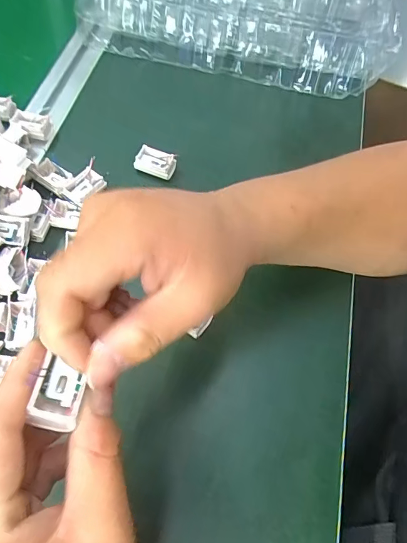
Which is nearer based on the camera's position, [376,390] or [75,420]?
[75,420]

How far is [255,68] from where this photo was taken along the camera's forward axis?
0.466 m

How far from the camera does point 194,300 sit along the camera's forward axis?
0.617ft

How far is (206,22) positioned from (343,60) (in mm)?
149

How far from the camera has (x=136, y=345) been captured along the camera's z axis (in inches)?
7.14

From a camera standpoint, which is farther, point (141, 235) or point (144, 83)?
point (144, 83)

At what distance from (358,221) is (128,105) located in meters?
0.343

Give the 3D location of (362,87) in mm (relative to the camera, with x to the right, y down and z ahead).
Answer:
(177, -204, 454)

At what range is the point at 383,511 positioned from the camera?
31.4 centimetres

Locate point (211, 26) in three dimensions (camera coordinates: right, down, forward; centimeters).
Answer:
(0.8, -25.5, 42.7)

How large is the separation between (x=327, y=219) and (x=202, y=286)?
11.8 centimetres

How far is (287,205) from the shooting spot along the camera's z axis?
243 millimetres

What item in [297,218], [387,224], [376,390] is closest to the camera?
[297,218]

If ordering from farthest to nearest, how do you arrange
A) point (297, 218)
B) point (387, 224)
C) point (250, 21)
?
point (250, 21) > point (387, 224) > point (297, 218)

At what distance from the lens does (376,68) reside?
442 mm

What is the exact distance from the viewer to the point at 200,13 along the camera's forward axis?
16.73 inches

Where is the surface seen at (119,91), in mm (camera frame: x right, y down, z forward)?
(-100, -214, 489)

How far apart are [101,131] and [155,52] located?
12.7 centimetres

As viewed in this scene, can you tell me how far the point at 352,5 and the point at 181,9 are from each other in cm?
17.6

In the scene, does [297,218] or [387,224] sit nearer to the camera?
[297,218]

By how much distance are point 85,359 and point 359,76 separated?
42.5 cm

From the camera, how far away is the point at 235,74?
1.496ft

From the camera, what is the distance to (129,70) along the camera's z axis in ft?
1.531
